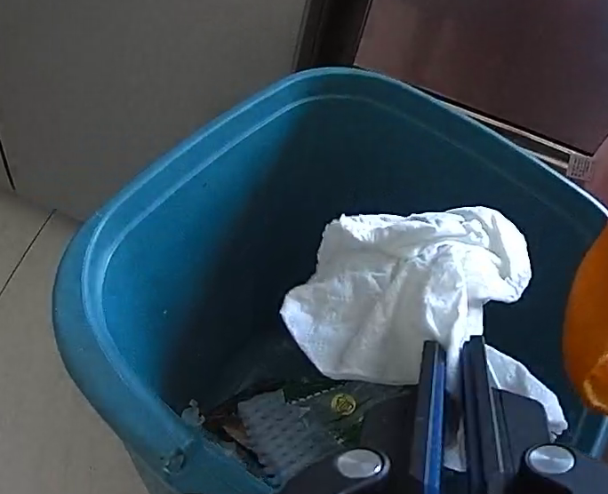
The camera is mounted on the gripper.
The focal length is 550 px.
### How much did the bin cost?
Can't tell from the photo

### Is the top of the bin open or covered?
Open

### Please tell me the depth of the crumpled white tissue at (410, 290) as seen from the camera. Use cm. Round it.
around 13cm

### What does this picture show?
A black gripper holds a crumpled white tissue or cloth over an open blue bin with some trash at the bottom, and part of an orange object shows at the right edge.

